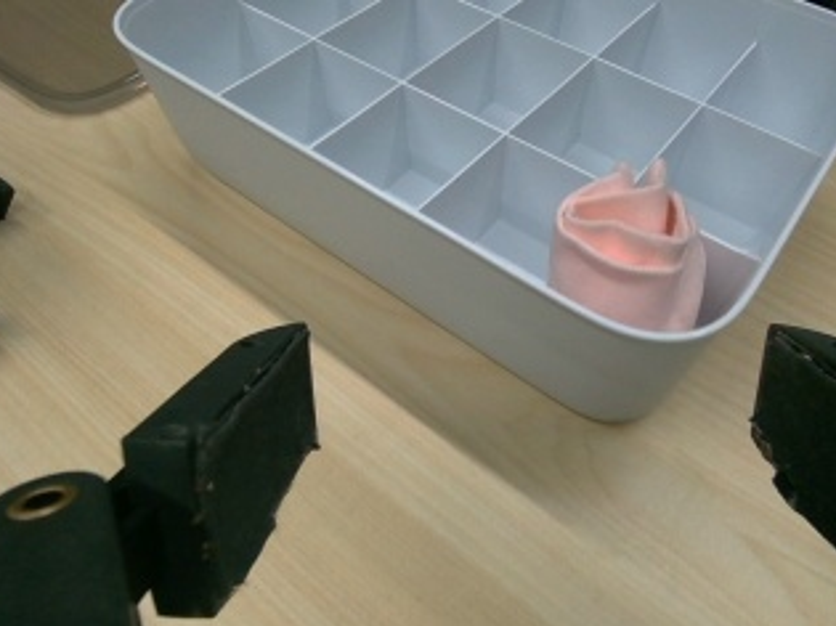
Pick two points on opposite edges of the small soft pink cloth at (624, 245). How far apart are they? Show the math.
Real size ≈ 5.2 cm
Edges: (553, 245), (701, 245)
Apparent size = 701 − 553 = 148 px
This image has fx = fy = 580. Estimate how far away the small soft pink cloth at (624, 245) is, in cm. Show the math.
Distance from the camera = focal length × real size ÷ apparent size = 580 × 5.2 ÷ 148 = 20.4 cm
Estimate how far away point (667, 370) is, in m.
0.195
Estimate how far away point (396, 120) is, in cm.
29.0
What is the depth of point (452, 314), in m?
0.246
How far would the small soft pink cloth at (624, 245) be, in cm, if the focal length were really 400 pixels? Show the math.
Distance from the camera = focal length × real size ÷ apparent size = 400 × 5.2 ÷ 148 = 14.1 cm
